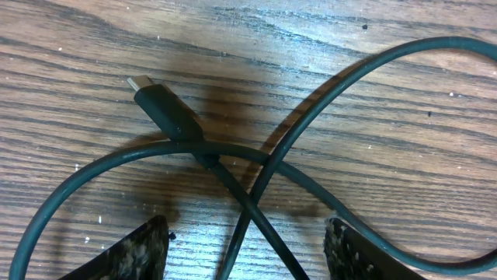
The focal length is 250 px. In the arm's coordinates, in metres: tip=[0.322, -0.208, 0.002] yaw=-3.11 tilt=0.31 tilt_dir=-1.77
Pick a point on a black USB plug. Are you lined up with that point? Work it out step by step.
Black USB plug: at (158, 100)
Going straight down, the gripper lands at: (245, 220)
Gap right in the picture ≈ -0.031 m
Gap up in the picture ≈ 0.048 m
Picture right, in the arm's axes = (cos(yaw), sin(yaw)) = (cos(-3.11), sin(-3.11)) = (-1.000, -0.032)
Picture up, in the arm's axes = (-sin(yaw), cos(yaw)) = (0.032, -1.000)
Move = gap right × picture right + gap up × picture up = -0.031 × (-1.000, -0.032) + 0.048 × (0.032, -1.000) = (0.033, -0.047) m
Target = tip + move = (0.322, -0.208) + (0.033, -0.047) = (0.355, -0.255) m
Length of the move = √(0.033² + (-0.047)²) = 0.057 m
Lined up (within 0.02 m)? 0.057 ≥ 0.02, so no
